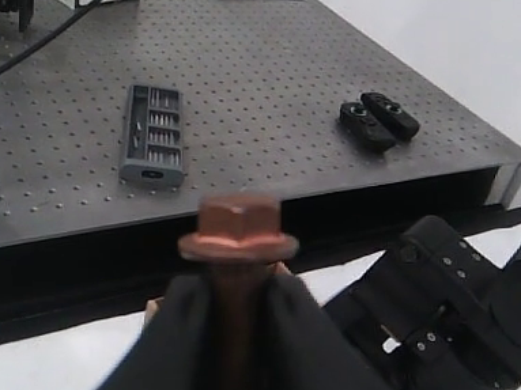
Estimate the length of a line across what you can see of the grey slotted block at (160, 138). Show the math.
True size: about 6.3 cm
Edge pixels: (125, 134), (182, 141)
Size in pixels = sqrt((182 - 125)^2 + (141 - 134)^2) = 57 px
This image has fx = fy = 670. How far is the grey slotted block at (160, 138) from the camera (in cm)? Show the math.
Depth = focal length * true size / size in pixels = 670 * 6.3 / 57 = 74.1 cm
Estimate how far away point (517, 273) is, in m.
0.384
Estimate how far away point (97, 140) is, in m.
0.746
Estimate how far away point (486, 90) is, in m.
0.993
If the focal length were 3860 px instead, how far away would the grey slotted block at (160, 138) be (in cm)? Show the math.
Depth = focal length * true size / size in pixels = 3860 * 6.3 / 57 = 426.6 cm
